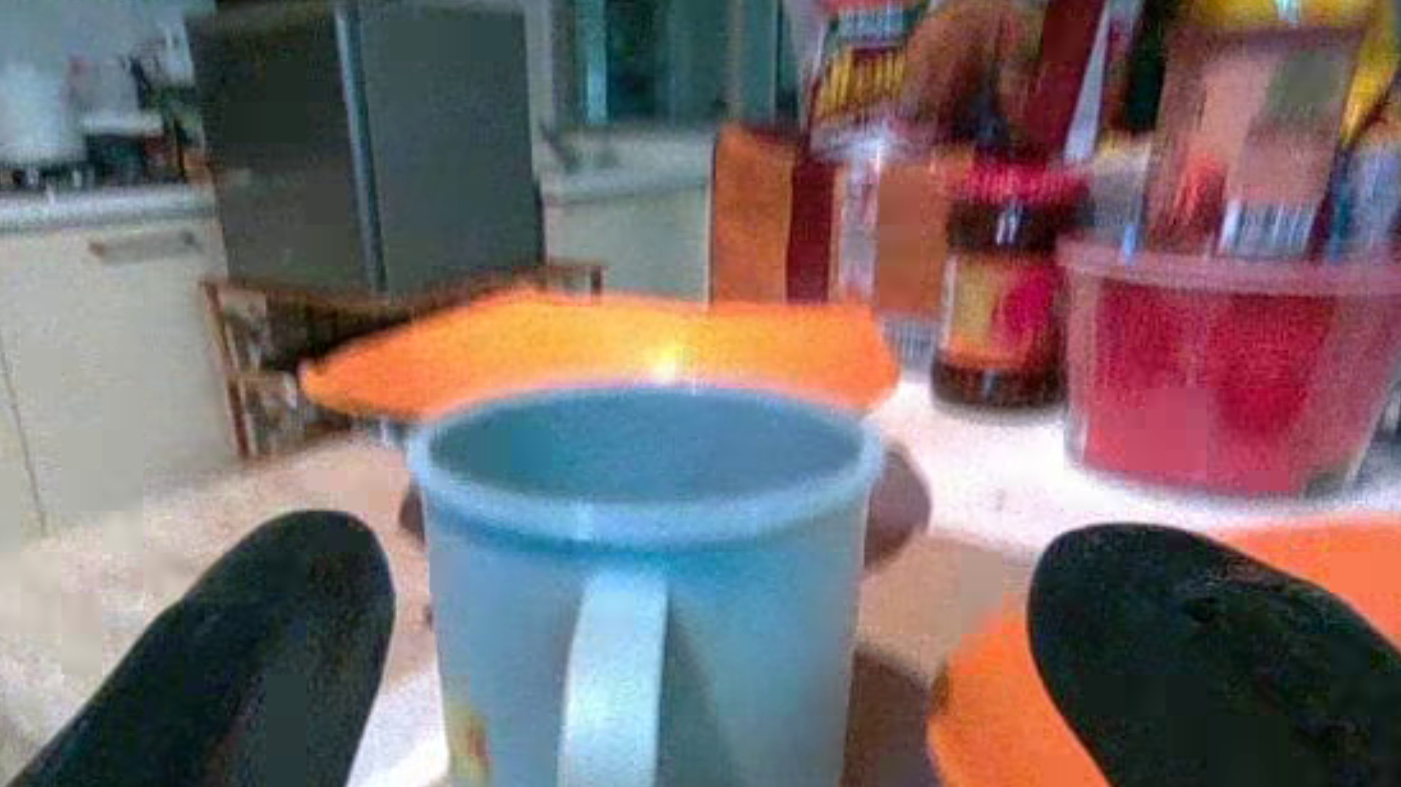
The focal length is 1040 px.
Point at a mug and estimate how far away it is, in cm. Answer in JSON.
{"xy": [648, 548], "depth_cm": 14.9}
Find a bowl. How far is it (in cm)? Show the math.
Position in the image: (1223, 376)
Endpoints: (1245, 495), (1252, 262)
Size in pixels = √((1252 − 1245)² + (495 − 262)²) = 233 px
Actual size ≈ 7.8 cm
Depth = focal length × actual size / size in pixels = 1040 × 7.8 / 233 = 34.8 cm
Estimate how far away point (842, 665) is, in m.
0.179
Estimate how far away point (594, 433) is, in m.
0.221
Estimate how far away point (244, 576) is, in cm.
8.4
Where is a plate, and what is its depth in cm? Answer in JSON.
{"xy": [354, 382], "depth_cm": 33.2}
